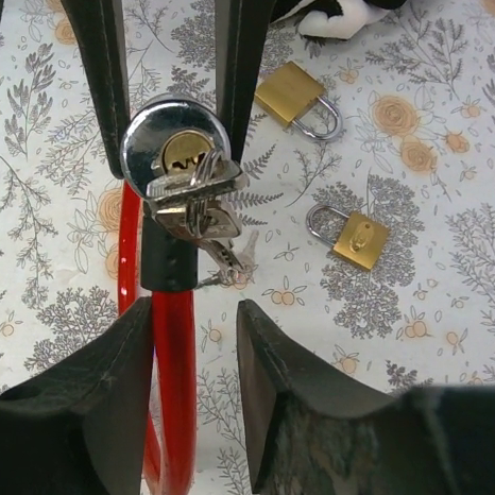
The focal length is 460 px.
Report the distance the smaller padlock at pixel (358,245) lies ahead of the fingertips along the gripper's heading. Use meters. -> Around 0.134 m to go.
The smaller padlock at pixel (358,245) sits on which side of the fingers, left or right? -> I'm going with right.
